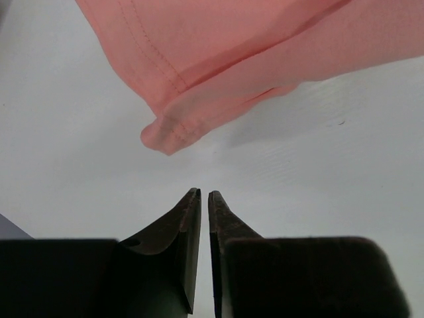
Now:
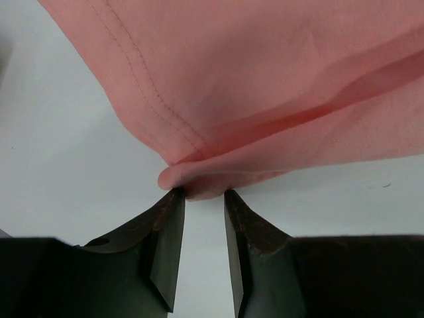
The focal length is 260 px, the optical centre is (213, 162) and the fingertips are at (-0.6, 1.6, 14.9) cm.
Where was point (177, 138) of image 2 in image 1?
[162, 81]
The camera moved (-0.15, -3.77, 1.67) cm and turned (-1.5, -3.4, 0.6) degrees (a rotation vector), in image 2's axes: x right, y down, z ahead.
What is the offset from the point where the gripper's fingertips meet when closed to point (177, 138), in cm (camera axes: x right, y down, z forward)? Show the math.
Same point in image 1: (162, 81)
Lens distortion: small
Corrected for the turn = (162, 81) rotated by (1.5, 3.4, -0.6) degrees = (177, 75)
Disparity in y = 75 - 138 = -63 px
Pixels from centre = 75 - 162 = -87 px
Depth = (focal length * move down - pixels from centre * move ahead) / disparity = (260 * (-3.77) - (-87) * 1.67) / (-63) = (-980.2 - (-145.29)) / (-63) = -834.91 / (-63) = 13.3 cm
Right of the camera = (x - centre x) * depth / focal length = (177 - 213) * 13.3 / 260 = -1.8 cm
Down from the camera = (y - centre y) * depth / focal length = (138 - 162) * 13.3 / 260 = -1.2 cm
From the fingertips = (right, down, depth) - fingertips = (-1.8, -1.2, 13.3) - (-0.6, 1.6, 14.9) = (-1.2, -2.8, -1.6) cm
Would the fingertips close on that exact spot? no
